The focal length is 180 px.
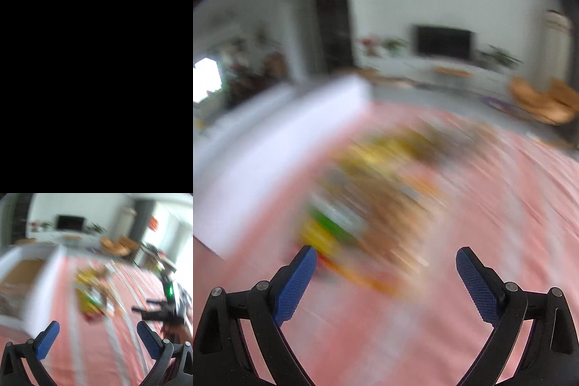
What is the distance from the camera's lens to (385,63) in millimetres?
2303

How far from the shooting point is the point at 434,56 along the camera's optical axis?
2.068 meters

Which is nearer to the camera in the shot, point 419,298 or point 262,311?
point 262,311

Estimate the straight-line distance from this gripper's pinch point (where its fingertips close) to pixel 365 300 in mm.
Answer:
78

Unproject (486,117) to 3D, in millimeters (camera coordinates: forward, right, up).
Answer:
(1546, 1017, 769)

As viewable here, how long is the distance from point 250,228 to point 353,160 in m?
0.195

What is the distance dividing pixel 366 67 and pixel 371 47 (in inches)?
14.42

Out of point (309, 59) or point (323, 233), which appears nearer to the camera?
point (323, 233)

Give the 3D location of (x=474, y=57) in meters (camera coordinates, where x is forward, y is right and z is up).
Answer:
(1.821, 1.238, 1.891)

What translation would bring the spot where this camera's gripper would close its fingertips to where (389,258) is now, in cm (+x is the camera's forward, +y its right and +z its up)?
(6.3, 0.4, -3.1)

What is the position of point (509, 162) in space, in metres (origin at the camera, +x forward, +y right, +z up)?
(0.289, 0.235, 0.060)

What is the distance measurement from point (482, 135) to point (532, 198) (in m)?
0.185

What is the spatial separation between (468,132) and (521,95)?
1.522 metres

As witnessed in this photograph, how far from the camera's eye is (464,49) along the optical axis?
179.2 cm

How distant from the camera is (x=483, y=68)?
1824 mm

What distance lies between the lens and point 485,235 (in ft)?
0.655

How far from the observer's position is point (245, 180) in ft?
0.723

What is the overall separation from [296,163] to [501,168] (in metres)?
0.376

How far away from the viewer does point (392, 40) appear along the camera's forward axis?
2074mm

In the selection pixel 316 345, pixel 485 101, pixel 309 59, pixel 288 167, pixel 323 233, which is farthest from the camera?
pixel 309 59

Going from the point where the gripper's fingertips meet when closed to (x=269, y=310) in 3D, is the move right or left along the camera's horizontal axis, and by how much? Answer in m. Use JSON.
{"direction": "left", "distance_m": 0.046}

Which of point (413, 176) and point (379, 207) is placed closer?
point (379, 207)

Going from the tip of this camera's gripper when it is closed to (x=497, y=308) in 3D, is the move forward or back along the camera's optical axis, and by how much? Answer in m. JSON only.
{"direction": "back", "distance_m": 0.073}

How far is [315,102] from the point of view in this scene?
297 millimetres

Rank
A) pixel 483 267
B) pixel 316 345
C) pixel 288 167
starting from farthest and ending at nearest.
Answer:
pixel 288 167
pixel 316 345
pixel 483 267

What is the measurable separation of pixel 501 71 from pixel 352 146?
2.737 meters

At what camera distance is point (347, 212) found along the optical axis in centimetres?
21.0
